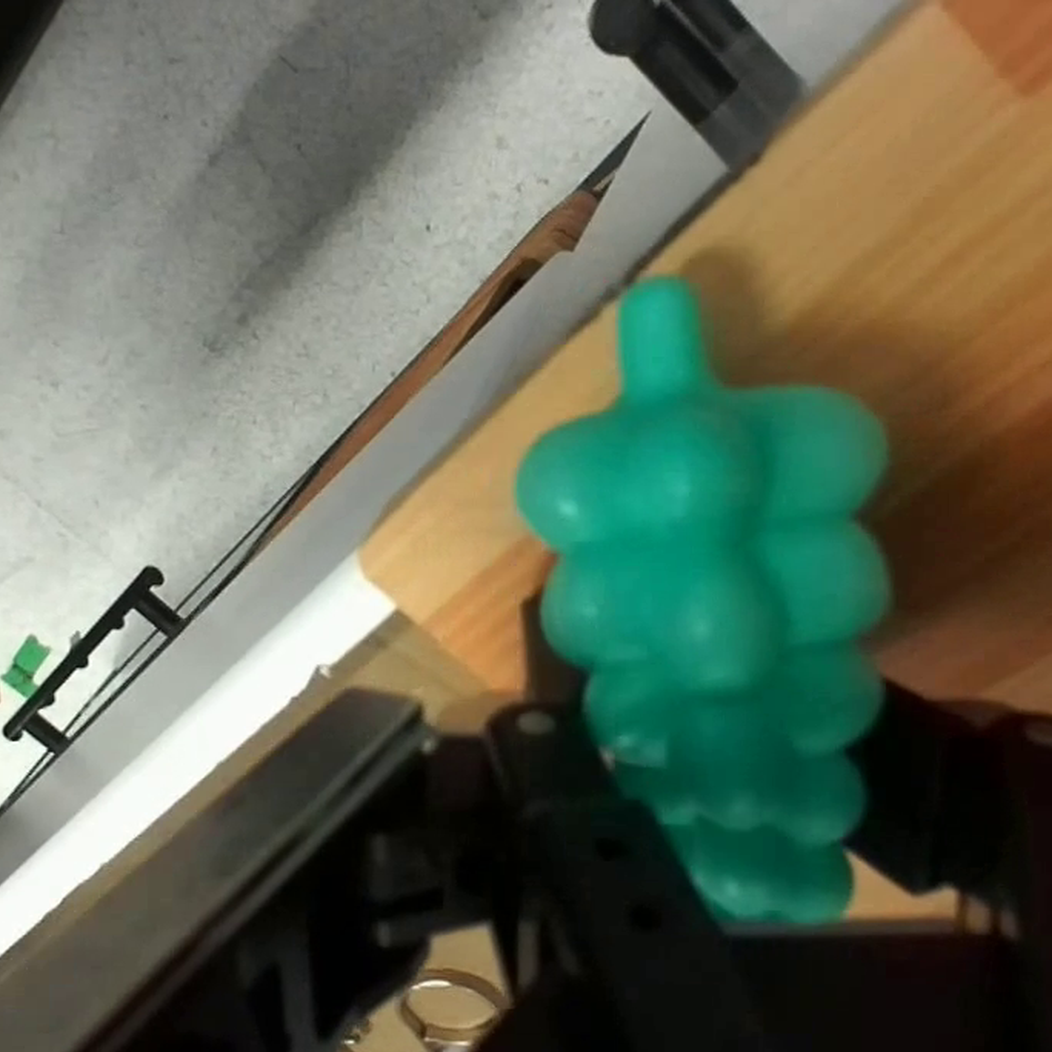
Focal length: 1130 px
camera-to-smooth green grapes at (x=712, y=600) distance: 12.5 centimeters
the stubby stem at (x=663, y=337) length estimate: 1.4 centimeters
the stubby stem at (x=663, y=337) z-depth: 13.4 centimeters
